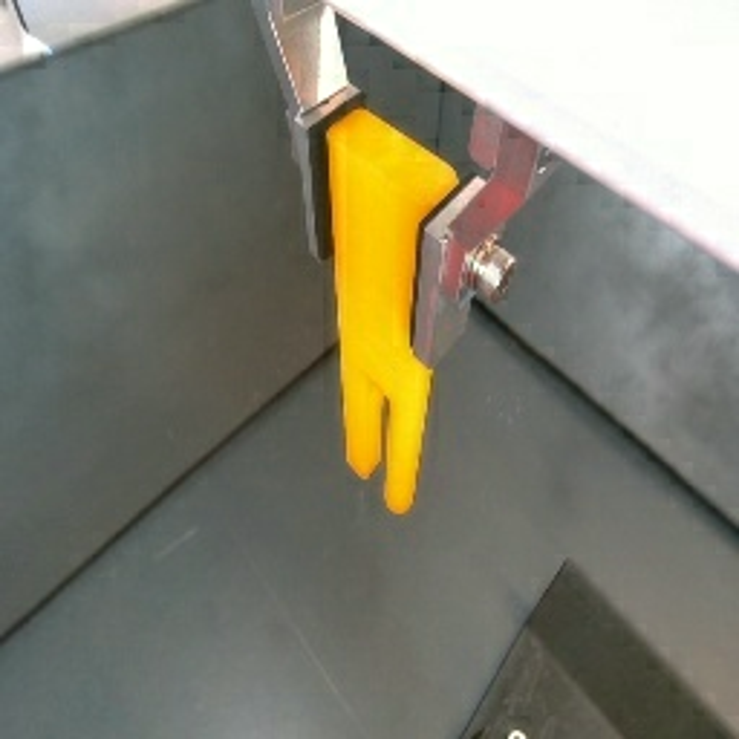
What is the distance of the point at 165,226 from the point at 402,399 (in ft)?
0.690

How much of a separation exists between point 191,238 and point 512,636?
28.6cm

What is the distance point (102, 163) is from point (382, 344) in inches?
8.94

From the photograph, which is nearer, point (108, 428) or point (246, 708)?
point (246, 708)

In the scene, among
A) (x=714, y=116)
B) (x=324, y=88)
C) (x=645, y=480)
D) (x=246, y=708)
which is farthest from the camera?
(x=645, y=480)

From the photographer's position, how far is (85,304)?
27.6 cm

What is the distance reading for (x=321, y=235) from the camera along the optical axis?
0.143 meters

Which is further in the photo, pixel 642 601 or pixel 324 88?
pixel 642 601

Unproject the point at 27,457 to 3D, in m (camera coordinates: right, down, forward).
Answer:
(-0.196, 0.039, 0.263)

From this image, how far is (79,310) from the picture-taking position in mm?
274

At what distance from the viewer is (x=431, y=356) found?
0.126 meters

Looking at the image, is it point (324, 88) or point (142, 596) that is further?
point (142, 596)

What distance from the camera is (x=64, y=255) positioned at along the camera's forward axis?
27.0cm

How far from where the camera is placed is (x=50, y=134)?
0.264m

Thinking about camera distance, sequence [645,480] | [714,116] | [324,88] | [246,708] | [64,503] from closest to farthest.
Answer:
[714,116], [324,88], [246,708], [64,503], [645,480]

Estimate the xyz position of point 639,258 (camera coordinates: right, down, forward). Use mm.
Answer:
(213, -64, 341)

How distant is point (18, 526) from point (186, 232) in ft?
0.550

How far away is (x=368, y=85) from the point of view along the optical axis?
380 millimetres

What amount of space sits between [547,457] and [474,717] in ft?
0.496

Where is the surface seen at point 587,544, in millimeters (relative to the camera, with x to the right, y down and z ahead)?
(155, 90, 306)

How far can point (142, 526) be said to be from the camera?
0.300m

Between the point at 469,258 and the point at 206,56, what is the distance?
0.283 meters

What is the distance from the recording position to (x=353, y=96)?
12.7cm
